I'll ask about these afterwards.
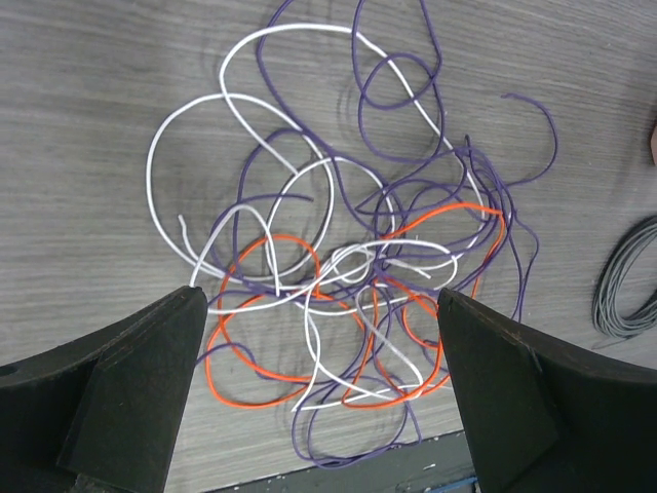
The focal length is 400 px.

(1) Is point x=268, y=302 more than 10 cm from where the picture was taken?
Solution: yes
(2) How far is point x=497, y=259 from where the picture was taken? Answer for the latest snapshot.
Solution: 29.7 cm
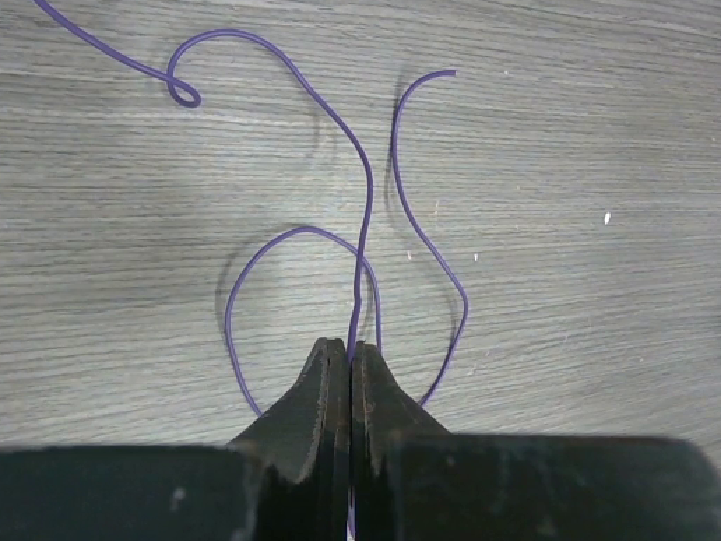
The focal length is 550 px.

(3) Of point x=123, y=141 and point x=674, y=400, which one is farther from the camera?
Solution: point x=674, y=400
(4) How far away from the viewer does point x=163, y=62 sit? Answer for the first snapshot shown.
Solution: 17.5 cm
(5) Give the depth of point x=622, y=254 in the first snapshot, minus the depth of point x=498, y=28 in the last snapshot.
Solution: 12.7 cm
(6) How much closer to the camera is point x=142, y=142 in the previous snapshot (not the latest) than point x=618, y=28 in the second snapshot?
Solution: 6.4 cm
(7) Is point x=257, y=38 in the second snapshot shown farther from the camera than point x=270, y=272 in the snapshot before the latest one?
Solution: no
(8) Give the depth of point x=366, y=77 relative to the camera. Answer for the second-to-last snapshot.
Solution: 21.5 cm
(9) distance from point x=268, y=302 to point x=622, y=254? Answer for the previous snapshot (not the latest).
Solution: 31.4 cm
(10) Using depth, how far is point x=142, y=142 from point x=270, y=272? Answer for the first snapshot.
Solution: 9.2 cm
